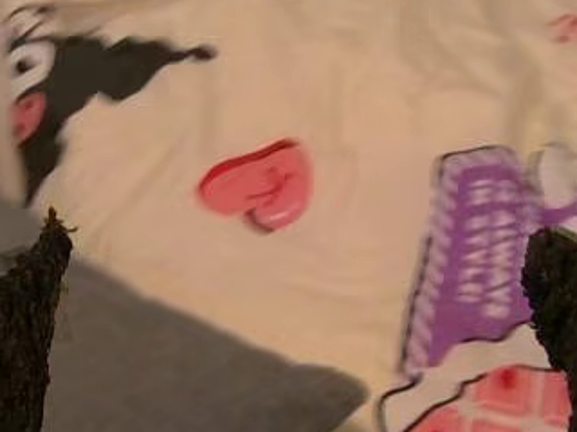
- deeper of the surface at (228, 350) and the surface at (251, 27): The surface at (251, 27)
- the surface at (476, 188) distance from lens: 41.3 cm
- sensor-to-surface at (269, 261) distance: 40.6 cm
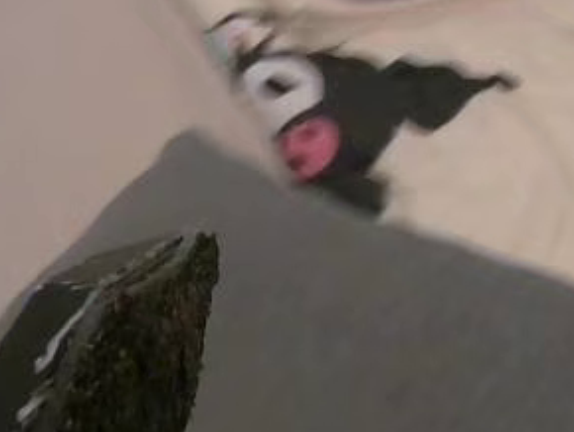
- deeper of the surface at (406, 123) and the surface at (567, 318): The surface at (406, 123)
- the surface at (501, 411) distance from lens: 29.8 cm
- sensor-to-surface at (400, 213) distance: 49.1 cm
